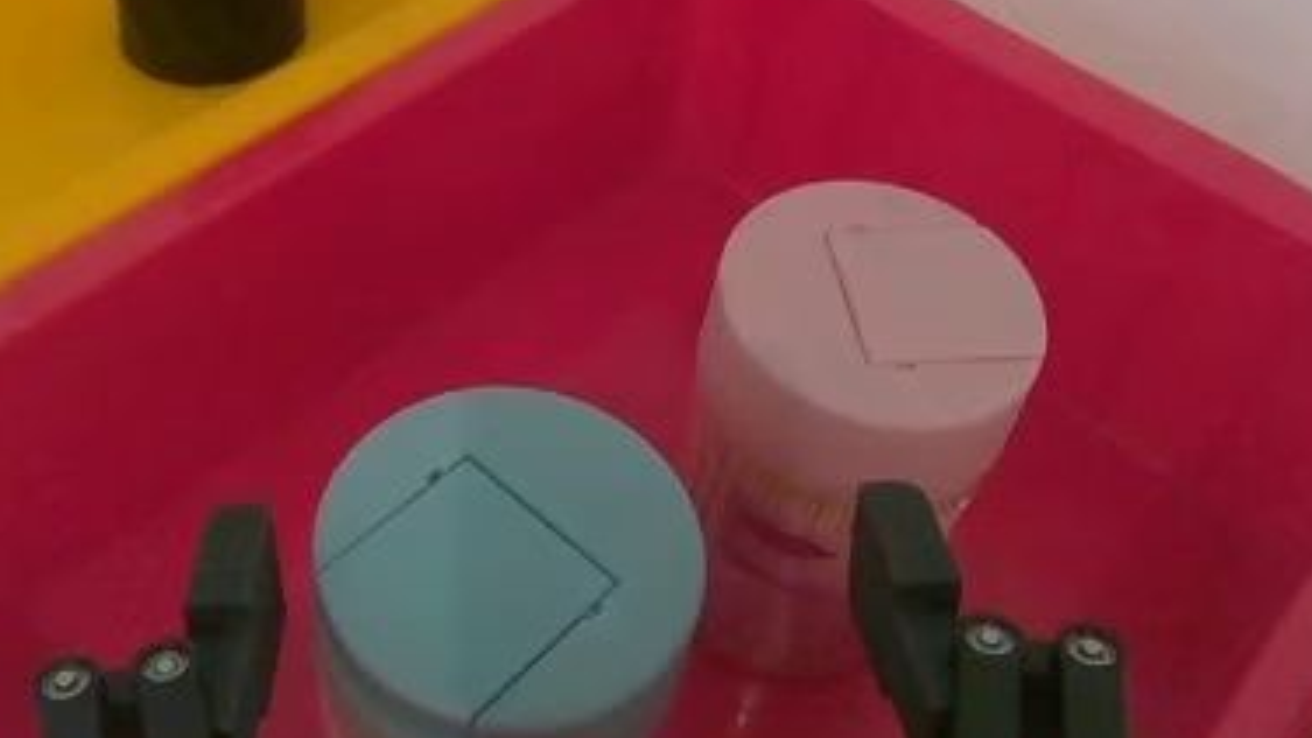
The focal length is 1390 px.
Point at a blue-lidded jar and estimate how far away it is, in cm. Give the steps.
Location: (509, 568)
Edges: (316, 587), (701, 587)
Span in the image = 701 - 316 = 385 px
Real span ≈ 4.7 cm
Depth = focal length * real span / span in the image = 1390 * 4.7 / 385 = 17.0 cm
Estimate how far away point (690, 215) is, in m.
0.331
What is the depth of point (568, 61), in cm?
28.9
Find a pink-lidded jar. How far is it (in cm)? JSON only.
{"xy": [872, 323], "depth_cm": 20.4}
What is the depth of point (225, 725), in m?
0.141
